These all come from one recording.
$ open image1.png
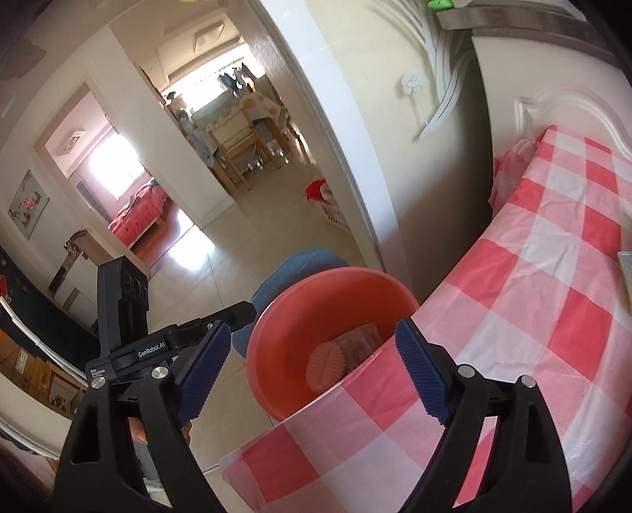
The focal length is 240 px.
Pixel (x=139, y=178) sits 3392 mm from the camera.
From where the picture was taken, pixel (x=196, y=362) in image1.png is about 76 mm away.
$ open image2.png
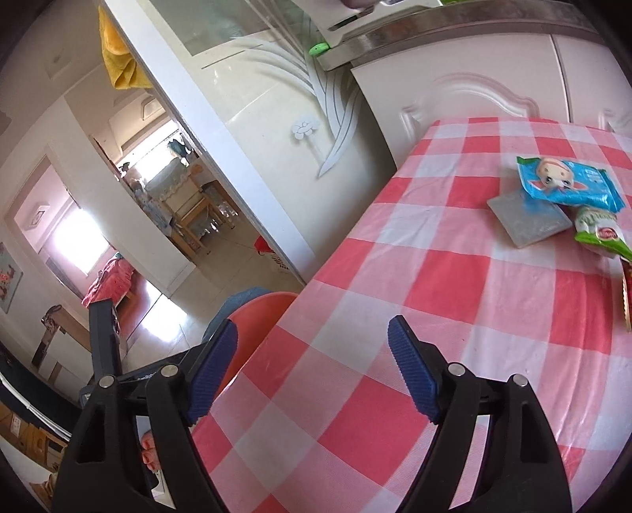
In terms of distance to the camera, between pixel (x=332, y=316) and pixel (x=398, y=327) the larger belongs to pixel (x=332, y=316).
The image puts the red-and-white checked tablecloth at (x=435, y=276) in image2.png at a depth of 166 mm.
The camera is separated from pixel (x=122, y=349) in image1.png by 125 mm.
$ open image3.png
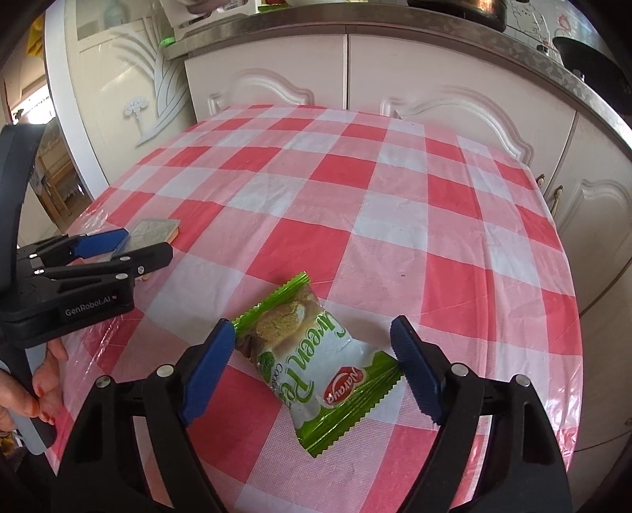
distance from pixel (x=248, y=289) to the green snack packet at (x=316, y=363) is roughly 73 mm
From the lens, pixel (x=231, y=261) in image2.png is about 1817 mm away.
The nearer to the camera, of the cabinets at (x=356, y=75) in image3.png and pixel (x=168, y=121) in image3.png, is the cabinets at (x=356, y=75) in image3.png.
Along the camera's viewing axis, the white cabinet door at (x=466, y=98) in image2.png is 279 mm out.
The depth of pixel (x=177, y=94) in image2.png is 258 mm.
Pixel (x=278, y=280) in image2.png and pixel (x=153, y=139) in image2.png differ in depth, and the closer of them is pixel (x=278, y=280) in image2.png.
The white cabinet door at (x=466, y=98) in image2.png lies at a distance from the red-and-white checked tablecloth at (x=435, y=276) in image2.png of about 345 mm.
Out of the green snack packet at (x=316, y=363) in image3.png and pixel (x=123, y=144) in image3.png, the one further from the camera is pixel (x=123, y=144) in image3.png.
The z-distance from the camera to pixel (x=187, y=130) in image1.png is 1799 mm.
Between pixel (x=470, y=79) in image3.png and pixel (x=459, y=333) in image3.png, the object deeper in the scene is pixel (x=470, y=79) in image3.png.
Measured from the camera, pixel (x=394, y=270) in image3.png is 149 mm away.
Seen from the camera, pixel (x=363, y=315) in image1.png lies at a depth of 393 mm.
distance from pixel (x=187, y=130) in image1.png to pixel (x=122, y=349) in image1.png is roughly 2329 mm
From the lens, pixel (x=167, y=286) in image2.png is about 2046 mm away.
